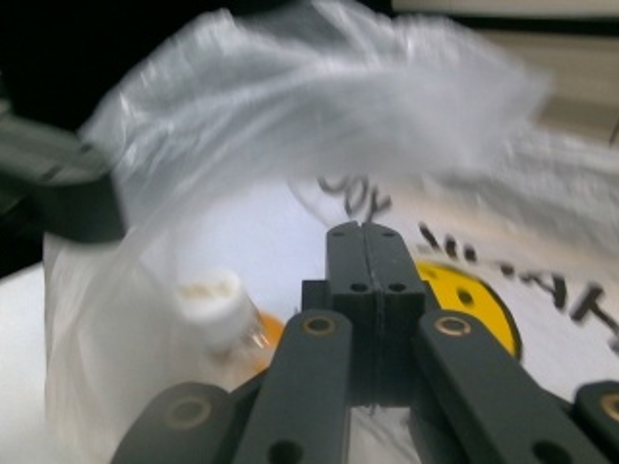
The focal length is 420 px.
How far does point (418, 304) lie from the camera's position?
80 millimetres

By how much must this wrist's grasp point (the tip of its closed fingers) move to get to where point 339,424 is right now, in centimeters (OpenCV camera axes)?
(-0.9, 1.7, -6.1)

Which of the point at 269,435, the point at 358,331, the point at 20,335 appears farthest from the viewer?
the point at 20,335

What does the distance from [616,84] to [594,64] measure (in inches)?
3.22

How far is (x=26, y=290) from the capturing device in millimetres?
460

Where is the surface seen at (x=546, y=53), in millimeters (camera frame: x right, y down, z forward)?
(729, -550, 1260)

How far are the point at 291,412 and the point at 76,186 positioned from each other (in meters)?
0.096

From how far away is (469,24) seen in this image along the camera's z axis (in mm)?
974

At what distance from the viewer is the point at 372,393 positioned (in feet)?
0.267

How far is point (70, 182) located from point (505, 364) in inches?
4.50

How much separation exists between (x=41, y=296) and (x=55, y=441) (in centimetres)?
19.1

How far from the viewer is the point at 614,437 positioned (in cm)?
4.9

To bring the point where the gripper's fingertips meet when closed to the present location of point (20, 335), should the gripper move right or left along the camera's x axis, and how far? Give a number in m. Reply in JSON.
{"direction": "left", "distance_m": 0.286}

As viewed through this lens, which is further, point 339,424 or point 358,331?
point 358,331

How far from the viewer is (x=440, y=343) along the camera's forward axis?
0.065 meters

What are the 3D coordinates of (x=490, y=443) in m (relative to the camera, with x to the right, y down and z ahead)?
(0.021, 0.024, 0.047)

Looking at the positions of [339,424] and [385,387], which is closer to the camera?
[339,424]

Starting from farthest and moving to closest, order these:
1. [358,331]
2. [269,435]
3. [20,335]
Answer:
[20,335], [358,331], [269,435]

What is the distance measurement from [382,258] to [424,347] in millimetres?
29

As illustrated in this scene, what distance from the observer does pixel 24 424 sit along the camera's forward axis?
1.060ft

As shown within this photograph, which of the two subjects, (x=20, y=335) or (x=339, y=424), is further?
(x=20, y=335)

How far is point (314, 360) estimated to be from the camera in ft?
0.204

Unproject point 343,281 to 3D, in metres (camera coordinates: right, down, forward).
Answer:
(0.007, 0.010, 0.086)

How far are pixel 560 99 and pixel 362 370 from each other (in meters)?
1.515

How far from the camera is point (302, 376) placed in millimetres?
59

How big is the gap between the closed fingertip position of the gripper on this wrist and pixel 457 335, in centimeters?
4.8
